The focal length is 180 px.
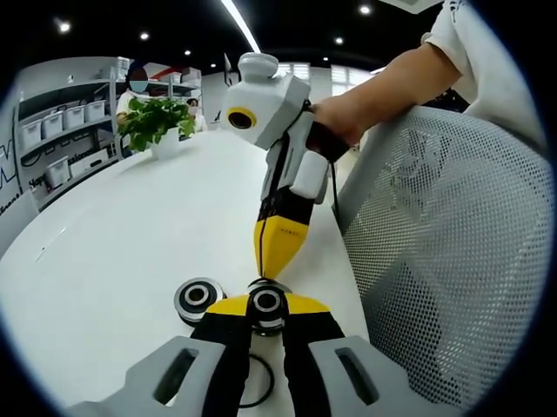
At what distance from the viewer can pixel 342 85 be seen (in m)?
4.432

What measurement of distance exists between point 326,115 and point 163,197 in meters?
0.330

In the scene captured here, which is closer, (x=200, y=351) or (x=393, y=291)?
(x=200, y=351)

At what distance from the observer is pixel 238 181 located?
1.250 ft

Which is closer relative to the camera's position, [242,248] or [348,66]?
[242,248]

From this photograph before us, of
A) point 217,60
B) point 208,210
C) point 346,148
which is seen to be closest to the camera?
point 346,148

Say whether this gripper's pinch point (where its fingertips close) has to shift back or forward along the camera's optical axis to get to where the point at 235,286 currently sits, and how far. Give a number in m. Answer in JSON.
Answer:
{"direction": "forward", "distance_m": 0.040}

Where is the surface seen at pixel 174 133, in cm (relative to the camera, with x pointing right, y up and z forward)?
(-43.6, 34.5, 67.1)

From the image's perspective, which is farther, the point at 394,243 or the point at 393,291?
the point at 394,243

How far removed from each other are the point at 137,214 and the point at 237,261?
233mm

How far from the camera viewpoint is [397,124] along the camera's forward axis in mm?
187

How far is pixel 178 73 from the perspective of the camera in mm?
2634

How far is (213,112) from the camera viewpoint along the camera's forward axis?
4701 mm

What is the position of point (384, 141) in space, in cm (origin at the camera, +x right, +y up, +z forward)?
(15.5, 9.9, 21.0)

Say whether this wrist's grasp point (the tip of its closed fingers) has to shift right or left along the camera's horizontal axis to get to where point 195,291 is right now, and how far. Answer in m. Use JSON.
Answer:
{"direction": "left", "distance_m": 0.065}

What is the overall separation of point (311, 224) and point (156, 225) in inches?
9.01

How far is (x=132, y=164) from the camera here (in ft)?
2.281

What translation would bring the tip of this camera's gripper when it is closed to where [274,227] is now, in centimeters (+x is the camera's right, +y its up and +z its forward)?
(-0.3, 4.8, 0.9)

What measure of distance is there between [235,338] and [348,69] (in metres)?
6.525

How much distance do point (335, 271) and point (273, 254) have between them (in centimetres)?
7.8

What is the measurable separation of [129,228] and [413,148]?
419 millimetres

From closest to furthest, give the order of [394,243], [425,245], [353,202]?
[425,245] < [394,243] < [353,202]

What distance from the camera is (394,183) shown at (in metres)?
0.182

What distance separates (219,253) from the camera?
194 millimetres

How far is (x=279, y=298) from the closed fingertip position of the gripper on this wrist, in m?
0.009

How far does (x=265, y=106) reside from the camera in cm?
13.4

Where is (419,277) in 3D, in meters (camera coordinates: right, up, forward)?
(0.126, -0.057, 0.114)
